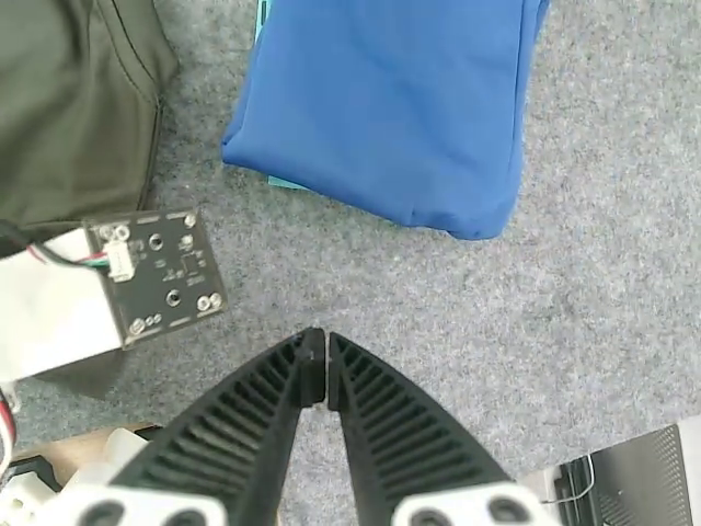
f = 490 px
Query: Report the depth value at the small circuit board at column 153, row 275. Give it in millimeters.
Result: 165 millimeters
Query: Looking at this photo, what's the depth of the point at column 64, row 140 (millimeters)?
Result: 231 millimeters
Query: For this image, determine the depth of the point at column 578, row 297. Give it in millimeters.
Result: 331 millimeters
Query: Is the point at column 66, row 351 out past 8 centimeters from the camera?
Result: yep
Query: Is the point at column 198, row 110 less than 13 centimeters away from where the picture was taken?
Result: nope
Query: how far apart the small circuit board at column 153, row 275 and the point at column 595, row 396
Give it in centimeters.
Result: 30.0 centimeters
